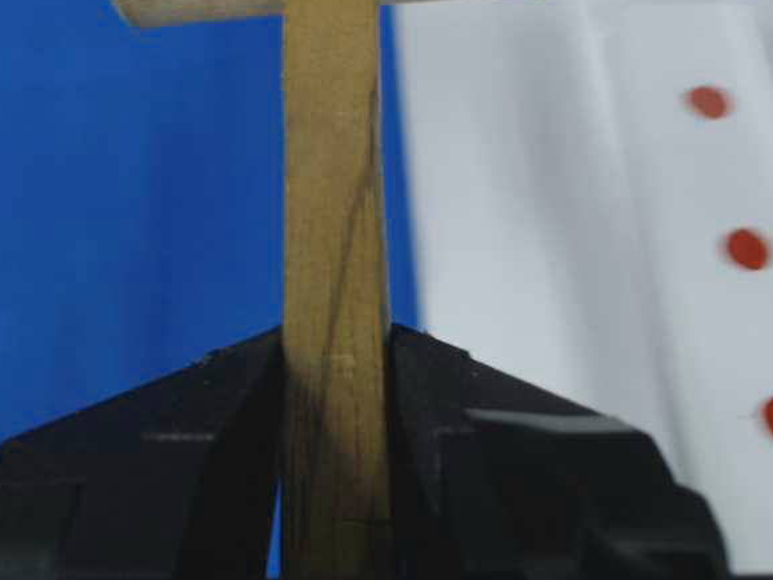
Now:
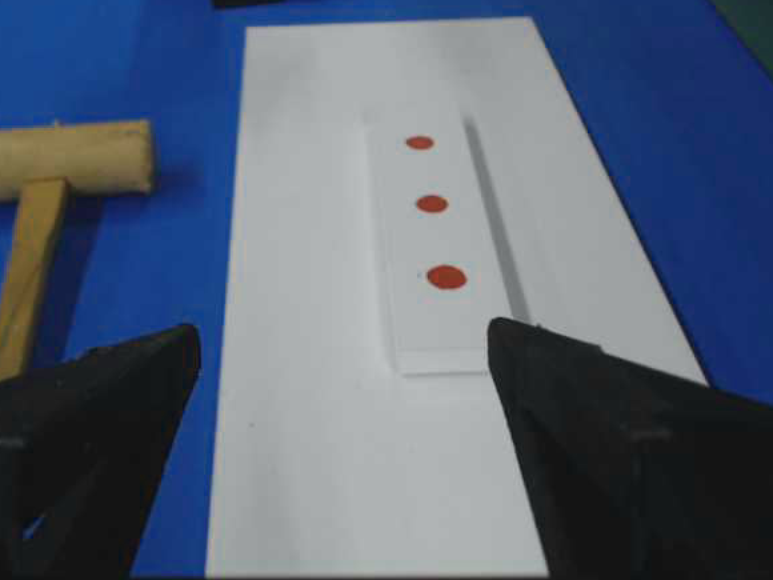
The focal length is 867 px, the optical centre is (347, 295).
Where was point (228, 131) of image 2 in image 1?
[384, 29]
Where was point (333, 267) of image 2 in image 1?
[588, 349]
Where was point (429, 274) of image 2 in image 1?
[759, 408]
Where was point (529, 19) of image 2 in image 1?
out of view
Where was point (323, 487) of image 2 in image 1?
out of view
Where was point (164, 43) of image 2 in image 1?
out of view
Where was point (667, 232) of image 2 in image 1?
out of view
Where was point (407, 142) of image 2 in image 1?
[689, 98]
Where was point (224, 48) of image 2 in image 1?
out of view
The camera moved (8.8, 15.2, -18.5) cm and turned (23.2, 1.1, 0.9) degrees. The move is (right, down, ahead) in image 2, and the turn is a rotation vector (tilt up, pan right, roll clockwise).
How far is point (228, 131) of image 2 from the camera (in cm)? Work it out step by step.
Same point in image 1: (384, 29)
Lens distortion: small
With the camera's turn undone = (384, 29) rotated by (-23.2, -1.1, -0.9) degrees = (365, 388)
Parallax in y = 388 - 131 = 257 px
Pixels from centre = 388 - 295 = 93 px
Depth = (focal length * move down - pixels from centre * move ahead) / parallax = (867 * 15.2 - 93 * (-18.5)) / 257 = (13178.4 - (-1720.5)) / 257 = 14898.9 / 257 = 58.0 cm
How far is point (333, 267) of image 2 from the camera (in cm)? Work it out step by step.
Same point in image 1: (588, 349)
Lens distortion: small
With the camera's turn undone = (588, 349) rotated by (-23.2, -1.1, -0.9) degrees = (601, 726)
Parallax in y = 726 - 267 = 459 px
Pixels from centre = 726 - 295 = 431 px
Depth = (focal length * move down - pixels from centre * move ahead) / parallax = (867 * 15.2 - 431 * (-18.5)) / 459 = (13178.4 - (-7973.5)) / 459 = 21151.9 / 459 = 46.1 cm
